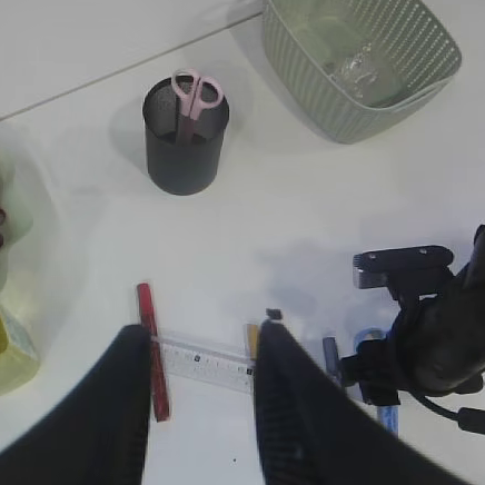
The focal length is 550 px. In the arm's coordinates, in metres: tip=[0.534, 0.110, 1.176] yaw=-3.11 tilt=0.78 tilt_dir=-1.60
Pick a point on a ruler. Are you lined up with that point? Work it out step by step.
Ruler: at (189, 360)
Spot straight below the gripper: (169, 436)
Offset right in the picture ≈ 0.017 m
Offset up in the picture ≈ 0.066 m
Picture right, in the arm's axes = (cos(yaw), sin(yaw)) = (cos(-3.11), sin(-3.11)) = (-1.000, -0.032)
Picture up, in the arm's axes = (-sin(yaw), cos(yaw)) = (0.032, -1.000)
Move = offset right × picture right + offset up × picture up = 0.017 × (-1.000, -0.032) + 0.066 × (0.032, -1.000) = (-0.015, -0.067) m
Target = tip + move = (0.534, 0.110) + (-0.015, -0.067) = (0.519, 0.043) m
Length of the move = √((-0.015)² + (-0.067)²) = 0.069 m
Lined up (within 0.02 m)? 0.069 ≥ 0.02, so no
